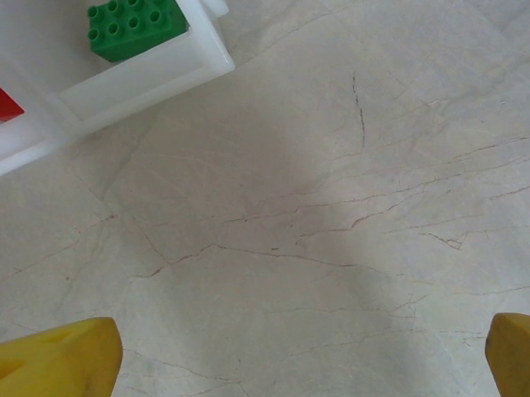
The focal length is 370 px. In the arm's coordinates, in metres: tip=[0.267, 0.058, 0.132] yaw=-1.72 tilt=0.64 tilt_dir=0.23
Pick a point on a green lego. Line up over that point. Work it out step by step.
Green lego: pixel (128, 25)
Spot straight below the gripper: (359, 284)
Offset right in the image ≈ -0.139 m
Offset up in the image ≈ 0.165 m
Image right, in the arm's axes = (cos(yaw), sin(yaw)) = (cos(-1.72), sin(-1.72)) = (-0.149, -0.989)
Image up, in the arm's axes = (-sin(yaw), cos(yaw)) = (0.989, -0.149)
Move = offset right × image right + offset up × image up = -0.139 × (-0.149, -0.989) + 0.165 × (0.989, -0.149) = (0.184, 0.113) m
Goal = tip + move = (0.267, 0.058) + (0.184, 0.113) = (0.451, 0.171) m
Distance to move = √(0.184² + 0.113²) = 0.216 m
Lined up already (within 0.02 m)? 0.216 ≥ 0.02, so no
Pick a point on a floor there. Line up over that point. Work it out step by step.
Floor there: pixel (304, 235)
Spot straight below the gripper: (359, 284)
Offset right in the image ≈ -0.032 m
Offset up in the image ≈ 0.029 m
Image right, in the arm's axes = (cos(yaw), sin(yaw)) = (cos(-1.72), sin(-1.72)) = (-0.149, -0.989)
Image up, in the arm's axes = (-sin(yaw), cos(yaw)) = (0.989, -0.149)
Move = offset right × image right + offset up × image up = -0.032 × (-0.149, -0.989) + 0.029 × (0.989, -0.149) = (0.033, 0.027) m
Goal = tip + move = (0.267, 0.058) + (0.033, 0.027) = (0.300, 0.085) m
Distance to move = √(0.033² + 0.027²) = 0.043 m
Lined up already (within 0.02 m)? 0.043 ≥ 0.02, so no
